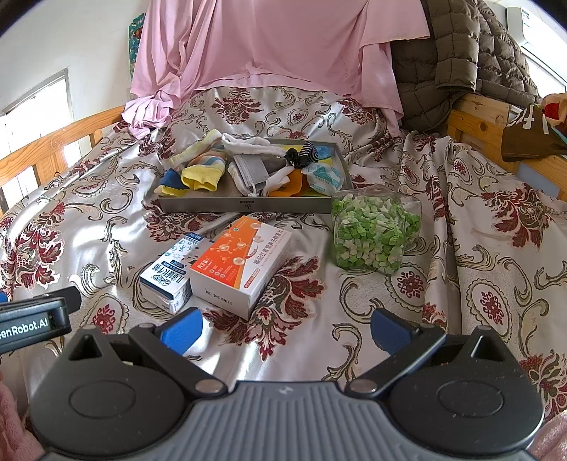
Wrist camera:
Which is farther from the spot the photo was taken from, the white sock at <253, 142> or the pink sheet at <269, 50>? -> the pink sheet
The orange-and-white box at <241, 262> further away than the striped sock at <209, 156>? Write 1 for yes and 0 for no. -> 0
Looking at this photo, would you say the gray cloth at <250, 170> is nearer to the camera than the blue-and-white box at <170, 273>? Write 1 for yes and 0 for no. -> 0
What's the distance between the gray cloth at <250, 170> and the pink sheet at <269, 50> in m? -> 0.791 m
